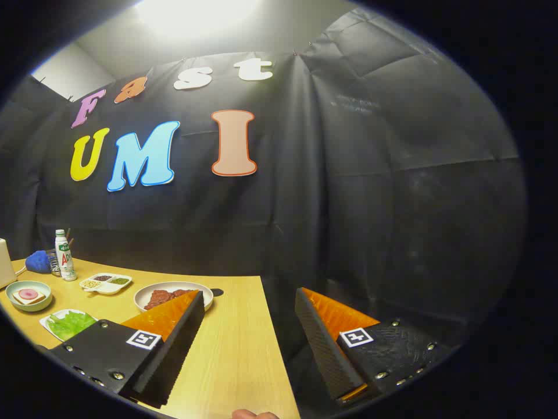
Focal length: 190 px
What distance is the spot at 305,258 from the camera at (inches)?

Roughly 23.1 inches.

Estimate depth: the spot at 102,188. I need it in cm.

Roughly 51.6 centimetres.

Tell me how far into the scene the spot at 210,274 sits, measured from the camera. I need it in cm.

Roughly 56.6 centimetres.

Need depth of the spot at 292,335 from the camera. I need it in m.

Roughly 0.551 metres.

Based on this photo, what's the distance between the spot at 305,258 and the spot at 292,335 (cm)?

Roughly 35.0 centimetres.

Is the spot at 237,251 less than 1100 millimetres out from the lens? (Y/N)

Y.

